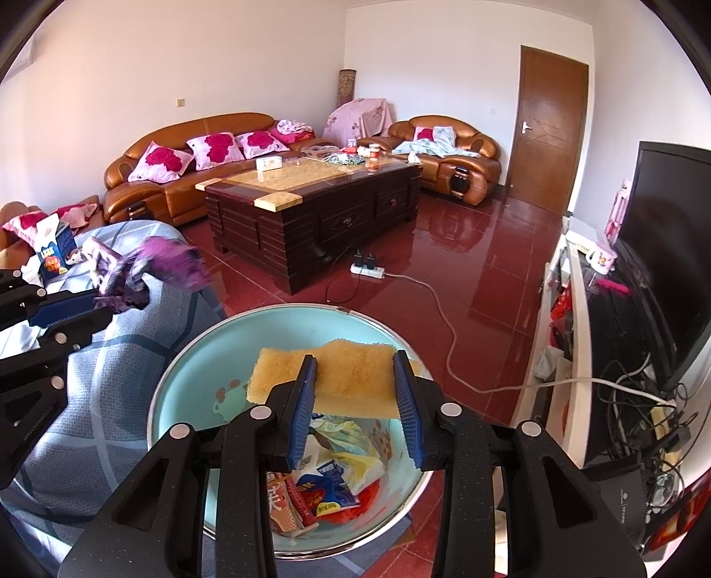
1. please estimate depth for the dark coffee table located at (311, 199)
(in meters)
Close to 1.094 m.
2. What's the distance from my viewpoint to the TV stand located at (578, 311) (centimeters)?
51.7 cm or so.
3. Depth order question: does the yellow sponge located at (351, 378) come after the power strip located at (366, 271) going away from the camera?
no
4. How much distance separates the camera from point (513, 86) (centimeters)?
219.9 cm, roughly.
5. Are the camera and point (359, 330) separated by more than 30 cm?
no
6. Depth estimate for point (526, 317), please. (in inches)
Point (526, 317) sits about 46.8 in away.
